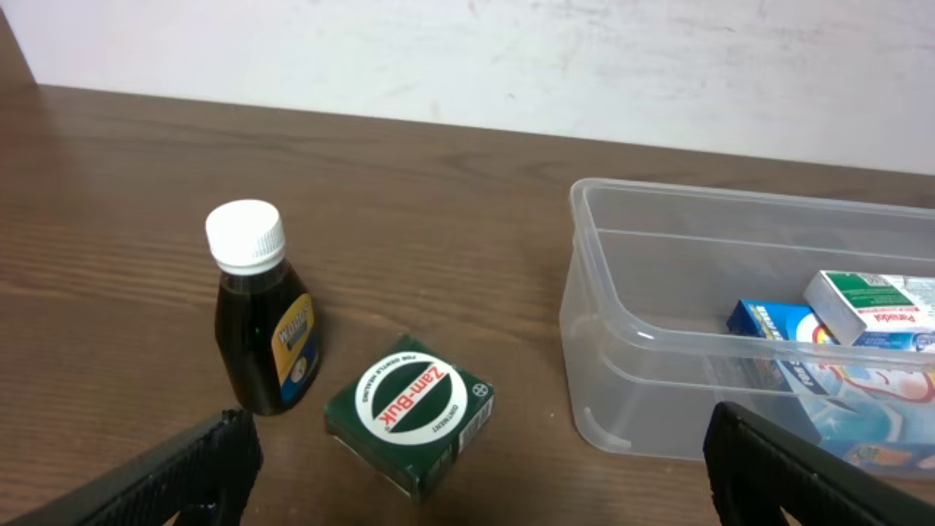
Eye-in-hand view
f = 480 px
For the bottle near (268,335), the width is 44 millimetres.
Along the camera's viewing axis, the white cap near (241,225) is 200 millimetres out.
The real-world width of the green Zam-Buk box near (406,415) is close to 63 millimetres.
